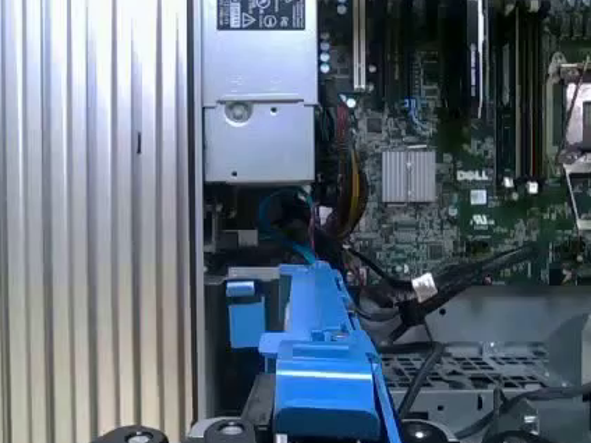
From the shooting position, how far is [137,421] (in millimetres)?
480

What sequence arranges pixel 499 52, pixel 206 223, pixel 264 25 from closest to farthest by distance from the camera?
pixel 264 25, pixel 206 223, pixel 499 52

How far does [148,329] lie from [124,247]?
75 mm

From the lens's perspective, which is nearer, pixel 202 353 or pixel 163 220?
pixel 202 353

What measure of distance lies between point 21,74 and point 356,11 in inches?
11.48

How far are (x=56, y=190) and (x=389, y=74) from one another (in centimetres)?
30.1

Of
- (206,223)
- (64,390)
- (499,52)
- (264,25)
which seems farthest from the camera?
(64,390)

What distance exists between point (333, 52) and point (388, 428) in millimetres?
383

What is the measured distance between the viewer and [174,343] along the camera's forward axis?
479mm

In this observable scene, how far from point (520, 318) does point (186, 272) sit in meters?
0.293

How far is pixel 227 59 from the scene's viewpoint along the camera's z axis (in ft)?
1.014

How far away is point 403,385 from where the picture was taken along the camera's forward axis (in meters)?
0.404

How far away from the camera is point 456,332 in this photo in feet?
1.576

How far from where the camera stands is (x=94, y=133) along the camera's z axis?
0.474 meters

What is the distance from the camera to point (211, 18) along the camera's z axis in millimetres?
308

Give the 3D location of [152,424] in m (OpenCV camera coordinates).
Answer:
(-0.127, 0.180, 0.481)

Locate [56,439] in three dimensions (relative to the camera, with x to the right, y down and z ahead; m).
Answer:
(-0.214, 0.195, 0.479)

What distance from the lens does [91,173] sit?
47.5cm

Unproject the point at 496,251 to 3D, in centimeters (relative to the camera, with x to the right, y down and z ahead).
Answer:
(16.8, 2.5, 46.7)

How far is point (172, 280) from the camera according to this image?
478 mm

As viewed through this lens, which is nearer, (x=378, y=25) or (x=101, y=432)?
(x=378, y=25)

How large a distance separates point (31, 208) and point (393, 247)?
31.5 centimetres
